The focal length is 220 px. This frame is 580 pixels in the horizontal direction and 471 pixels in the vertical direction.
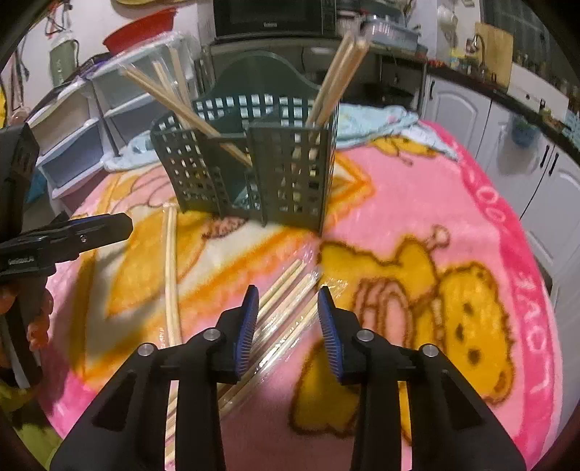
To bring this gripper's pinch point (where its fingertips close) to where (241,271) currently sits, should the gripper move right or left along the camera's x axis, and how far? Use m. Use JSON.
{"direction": "left", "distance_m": 0.042}

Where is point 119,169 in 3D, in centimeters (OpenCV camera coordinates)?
(-36.5, -14.8, 36.4)

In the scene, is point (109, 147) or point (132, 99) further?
point (109, 147)

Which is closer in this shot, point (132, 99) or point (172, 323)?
point (172, 323)

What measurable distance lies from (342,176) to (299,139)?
0.142 metres

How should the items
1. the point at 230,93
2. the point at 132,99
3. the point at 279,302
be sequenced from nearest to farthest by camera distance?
1. the point at 279,302
2. the point at 230,93
3. the point at 132,99

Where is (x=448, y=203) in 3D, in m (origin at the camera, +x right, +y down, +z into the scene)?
(0.211, -0.046, 0.234)

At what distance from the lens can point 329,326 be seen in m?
0.089

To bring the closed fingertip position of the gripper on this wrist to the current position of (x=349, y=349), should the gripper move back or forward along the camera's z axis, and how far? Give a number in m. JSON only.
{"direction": "back", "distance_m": 0.056}

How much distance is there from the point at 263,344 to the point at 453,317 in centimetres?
15.9

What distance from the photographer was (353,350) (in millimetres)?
73

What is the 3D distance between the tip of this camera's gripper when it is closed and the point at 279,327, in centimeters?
3.7

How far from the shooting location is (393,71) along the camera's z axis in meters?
1.014

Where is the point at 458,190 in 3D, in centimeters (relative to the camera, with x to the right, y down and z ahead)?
(25.2, -7.1, 25.3)

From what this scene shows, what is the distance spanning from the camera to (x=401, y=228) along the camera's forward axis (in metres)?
0.210

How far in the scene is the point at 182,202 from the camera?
0.241m

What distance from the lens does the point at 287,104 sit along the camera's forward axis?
0.631 ft

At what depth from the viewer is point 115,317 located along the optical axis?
158 mm

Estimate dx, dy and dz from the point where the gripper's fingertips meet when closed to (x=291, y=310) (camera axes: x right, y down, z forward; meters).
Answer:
(0.002, 0.018, 0.031)

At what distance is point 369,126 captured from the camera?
1.179ft

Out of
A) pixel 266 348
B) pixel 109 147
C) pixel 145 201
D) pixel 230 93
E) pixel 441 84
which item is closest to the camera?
pixel 266 348

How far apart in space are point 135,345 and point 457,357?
0.266 m

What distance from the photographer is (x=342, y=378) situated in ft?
0.211

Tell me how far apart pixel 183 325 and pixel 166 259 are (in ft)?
0.237

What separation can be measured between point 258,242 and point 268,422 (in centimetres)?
15.7

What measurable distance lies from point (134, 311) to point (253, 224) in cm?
15.0

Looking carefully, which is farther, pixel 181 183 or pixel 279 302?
pixel 181 183
